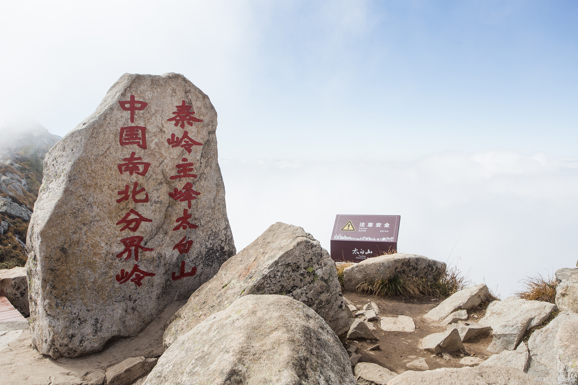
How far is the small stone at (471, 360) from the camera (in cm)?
431.6
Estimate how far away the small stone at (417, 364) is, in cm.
428.1
